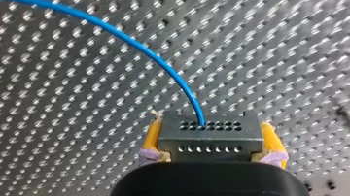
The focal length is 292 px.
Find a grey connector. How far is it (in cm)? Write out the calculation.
Pixel: (209, 138)
Edge pixels: (157, 136), (261, 136)
Size in pixels = 261 - 157 = 104 px
Actual size ≈ 4.1 cm
Depth = focal length · actual size / size in pixels = 292 · 4.1 / 104 = 11.5 cm
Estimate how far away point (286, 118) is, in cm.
32.8
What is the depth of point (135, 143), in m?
0.351
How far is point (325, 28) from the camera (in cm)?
27.1
